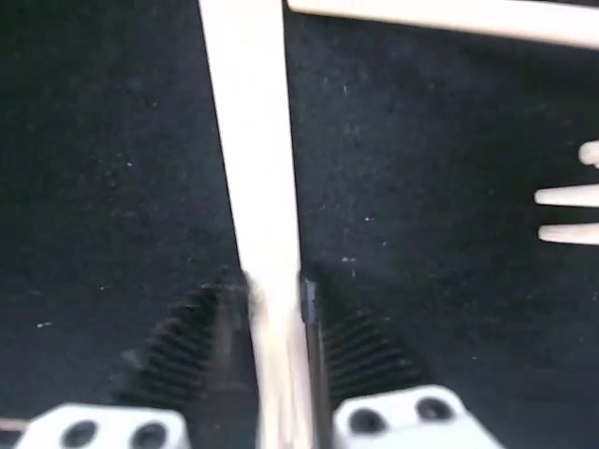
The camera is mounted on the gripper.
[request] distance from the single chopstick near (248,140) to pixel (58,335) (inches)?
[reply] 3.4 inches
[request] distance from pixel (365,99) to pixel (203,339) (inches)?
[reply] 2.7 inches
[request] distance from pixel (223,220) to pixel (429,407) (inches)?
[reply] 2.6 inches
[request] distance from pixel (214,264) to pixel (150,310) (inches)?
[reply] 1.0 inches
[request] Of pixel (365,99) and pixel (150,310), which lies nearer to the camera?
[reply] pixel (365,99)
